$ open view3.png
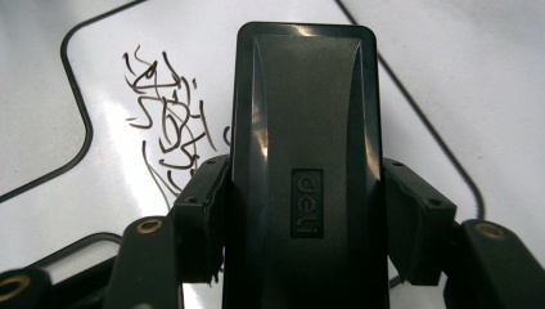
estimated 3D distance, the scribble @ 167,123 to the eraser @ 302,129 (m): 0.10
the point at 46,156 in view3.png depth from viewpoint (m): 0.15
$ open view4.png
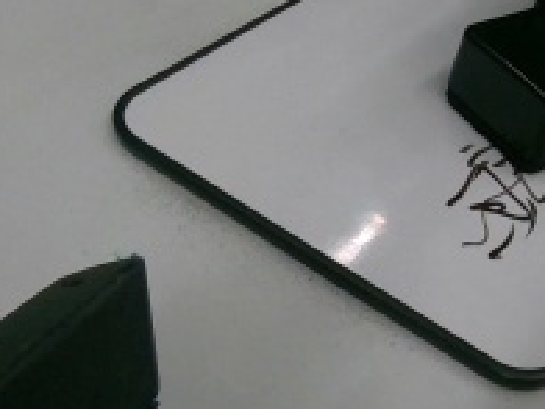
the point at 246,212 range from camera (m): 0.18
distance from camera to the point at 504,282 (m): 0.16
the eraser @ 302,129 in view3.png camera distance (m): 0.08
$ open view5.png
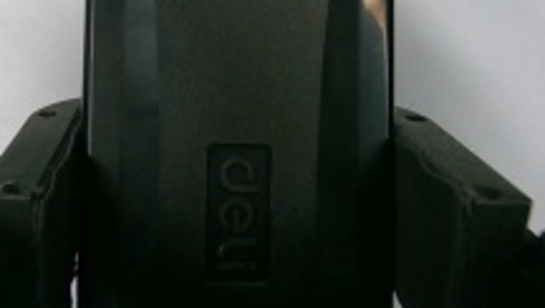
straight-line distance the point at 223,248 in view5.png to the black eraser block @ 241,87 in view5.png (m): 0.02
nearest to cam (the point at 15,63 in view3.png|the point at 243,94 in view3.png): point at 243,94 in view3.png
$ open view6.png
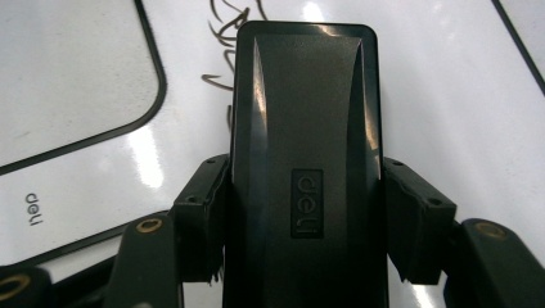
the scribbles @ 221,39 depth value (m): 0.13
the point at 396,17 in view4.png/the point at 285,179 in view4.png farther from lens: point at 396,17 in view4.png
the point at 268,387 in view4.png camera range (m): 0.14
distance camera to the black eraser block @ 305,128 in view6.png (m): 0.08
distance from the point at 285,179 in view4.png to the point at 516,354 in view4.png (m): 0.08
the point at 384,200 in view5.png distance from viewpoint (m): 0.08
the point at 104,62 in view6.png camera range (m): 0.13
